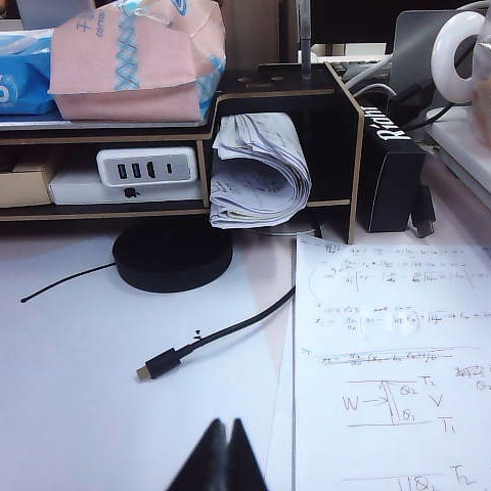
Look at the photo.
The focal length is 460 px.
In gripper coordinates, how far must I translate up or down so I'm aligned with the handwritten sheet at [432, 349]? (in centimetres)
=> Down 13.9 centimetres.
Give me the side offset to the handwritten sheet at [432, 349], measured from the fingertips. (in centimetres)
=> Right 11.0 centimetres.
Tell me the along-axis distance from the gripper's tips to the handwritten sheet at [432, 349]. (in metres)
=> Approximately 0.167 metres.
